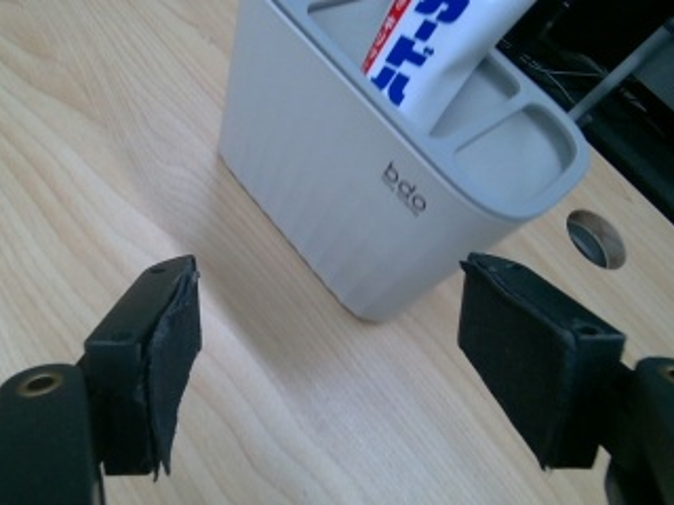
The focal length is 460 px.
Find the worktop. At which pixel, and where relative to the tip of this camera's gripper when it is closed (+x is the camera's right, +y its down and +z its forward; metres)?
(597, 236), offset (0.196, -0.018, 0.249)

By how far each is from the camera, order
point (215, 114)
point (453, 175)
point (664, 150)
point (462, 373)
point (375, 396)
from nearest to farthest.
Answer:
point (453, 175) → point (375, 396) → point (462, 373) → point (215, 114) → point (664, 150)

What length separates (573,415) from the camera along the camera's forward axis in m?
0.074

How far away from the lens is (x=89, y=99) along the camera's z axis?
249 mm

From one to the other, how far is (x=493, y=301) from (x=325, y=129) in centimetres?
11.7

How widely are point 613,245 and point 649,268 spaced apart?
0.092ft

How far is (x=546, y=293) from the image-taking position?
8.5 centimetres

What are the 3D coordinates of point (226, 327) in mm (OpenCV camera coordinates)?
(-54, 36, 217)

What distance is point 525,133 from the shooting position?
195 millimetres

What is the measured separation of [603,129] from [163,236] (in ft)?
5.961

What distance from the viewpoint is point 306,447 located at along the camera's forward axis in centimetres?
20.5

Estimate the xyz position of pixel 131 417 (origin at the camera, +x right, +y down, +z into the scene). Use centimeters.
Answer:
(-3.1, 2.5, 6.6)

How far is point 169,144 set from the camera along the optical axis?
0.255 meters

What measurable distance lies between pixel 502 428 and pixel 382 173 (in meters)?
0.156

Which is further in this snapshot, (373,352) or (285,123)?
(373,352)

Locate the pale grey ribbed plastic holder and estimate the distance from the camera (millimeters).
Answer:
(344,200), 200 millimeters

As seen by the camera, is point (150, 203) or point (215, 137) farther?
point (215, 137)

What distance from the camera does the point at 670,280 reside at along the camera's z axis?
0.353 meters

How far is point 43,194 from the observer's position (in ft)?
0.703
